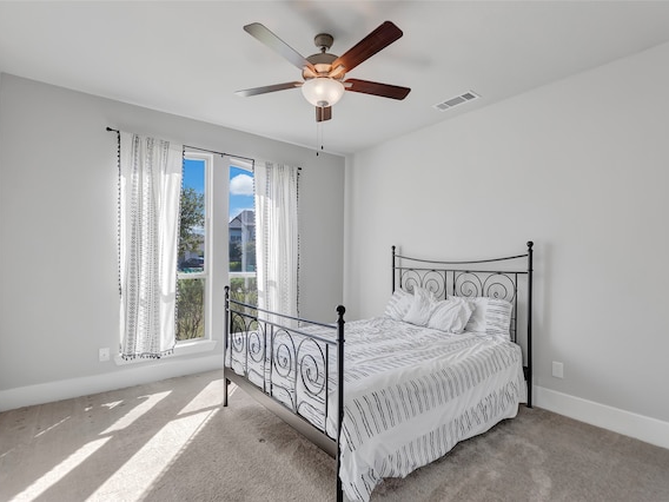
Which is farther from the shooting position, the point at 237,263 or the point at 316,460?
the point at 237,263

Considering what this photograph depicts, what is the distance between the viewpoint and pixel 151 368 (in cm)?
360

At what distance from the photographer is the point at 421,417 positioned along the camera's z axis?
2.17m

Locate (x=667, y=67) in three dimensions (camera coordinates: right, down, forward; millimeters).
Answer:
(2335, -1286, 2597)

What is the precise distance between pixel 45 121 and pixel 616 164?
470 centimetres

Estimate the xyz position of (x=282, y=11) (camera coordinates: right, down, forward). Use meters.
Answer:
(-0.32, -1.46, 2.19)

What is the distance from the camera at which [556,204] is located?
3.14 meters

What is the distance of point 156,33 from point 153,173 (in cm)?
145

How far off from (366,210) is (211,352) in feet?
8.83

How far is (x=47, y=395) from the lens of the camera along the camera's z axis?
10.0ft

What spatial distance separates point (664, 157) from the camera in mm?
2602

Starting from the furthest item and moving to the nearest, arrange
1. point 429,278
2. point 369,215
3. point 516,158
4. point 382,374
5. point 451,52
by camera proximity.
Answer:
1. point 369,215
2. point 429,278
3. point 516,158
4. point 451,52
5. point 382,374

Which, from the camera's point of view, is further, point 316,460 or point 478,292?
point 478,292

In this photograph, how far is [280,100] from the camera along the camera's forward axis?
3436 mm

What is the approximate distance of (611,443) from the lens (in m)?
2.58

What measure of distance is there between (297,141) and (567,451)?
4.09m

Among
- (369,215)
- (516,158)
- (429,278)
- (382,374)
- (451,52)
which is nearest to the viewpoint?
(382,374)

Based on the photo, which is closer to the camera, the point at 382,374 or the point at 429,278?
the point at 382,374

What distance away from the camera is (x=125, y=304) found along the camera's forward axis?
338cm

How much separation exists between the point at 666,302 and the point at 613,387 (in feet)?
2.43

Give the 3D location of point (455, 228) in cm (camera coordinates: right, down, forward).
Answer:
(129, -25, 392)

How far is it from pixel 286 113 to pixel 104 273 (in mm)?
2379

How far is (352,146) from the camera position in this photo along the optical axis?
491cm
